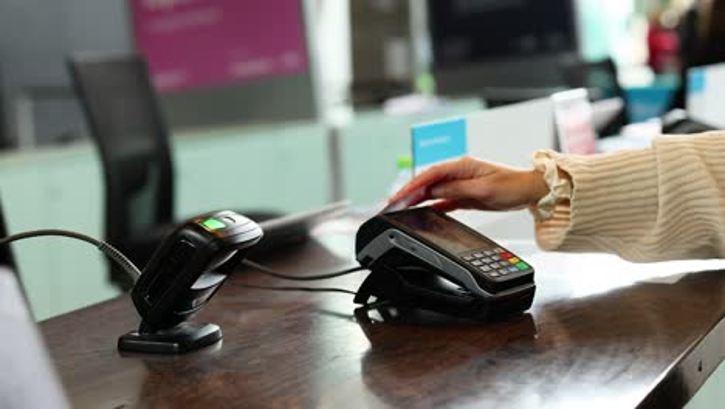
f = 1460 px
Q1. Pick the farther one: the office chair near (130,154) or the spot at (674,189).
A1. The office chair near (130,154).

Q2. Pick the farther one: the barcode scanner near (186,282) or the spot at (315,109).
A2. The spot at (315,109).

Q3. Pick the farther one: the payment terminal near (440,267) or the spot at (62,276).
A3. The spot at (62,276).

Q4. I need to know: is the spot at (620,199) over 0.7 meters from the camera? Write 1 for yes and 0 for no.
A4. 1

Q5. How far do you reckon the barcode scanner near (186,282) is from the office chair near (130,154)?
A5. 180.8 centimeters.

